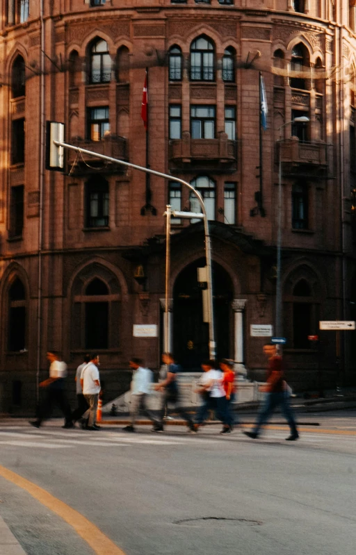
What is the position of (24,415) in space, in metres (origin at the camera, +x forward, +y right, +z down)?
(40.28, -5.79, 5.20)

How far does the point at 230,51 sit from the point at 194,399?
1440cm

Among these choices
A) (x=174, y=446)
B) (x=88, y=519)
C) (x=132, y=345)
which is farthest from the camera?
(x=132, y=345)

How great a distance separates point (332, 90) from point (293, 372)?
474 inches

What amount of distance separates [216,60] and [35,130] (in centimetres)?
794

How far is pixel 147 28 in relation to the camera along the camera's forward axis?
139 ft

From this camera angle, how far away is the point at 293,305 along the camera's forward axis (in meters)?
42.5

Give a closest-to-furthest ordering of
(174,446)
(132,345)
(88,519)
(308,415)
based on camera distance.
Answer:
(88,519) < (174,446) < (308,415) < (132,345)

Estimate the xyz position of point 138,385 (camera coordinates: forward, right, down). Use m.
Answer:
(22.53, -0.83, 2.29)

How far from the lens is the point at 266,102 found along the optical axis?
4206 centimetres

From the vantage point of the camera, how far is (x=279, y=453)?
49.3 ft

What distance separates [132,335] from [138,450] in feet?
83.2

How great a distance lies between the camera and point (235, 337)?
41.1m

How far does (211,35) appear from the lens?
42.3 meters

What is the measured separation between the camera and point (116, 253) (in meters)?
42.0

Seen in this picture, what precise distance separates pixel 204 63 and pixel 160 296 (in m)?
9.52

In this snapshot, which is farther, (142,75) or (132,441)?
(142,75)

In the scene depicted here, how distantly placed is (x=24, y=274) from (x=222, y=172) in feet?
29.9

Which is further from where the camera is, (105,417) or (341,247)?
(341,247)

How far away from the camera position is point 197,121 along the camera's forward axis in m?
42.0

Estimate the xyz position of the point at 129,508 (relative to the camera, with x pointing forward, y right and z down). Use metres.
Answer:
(9.55, -0.43, 2.07)

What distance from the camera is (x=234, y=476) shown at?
1205 centimetres

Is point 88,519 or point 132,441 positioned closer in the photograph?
point 88,519
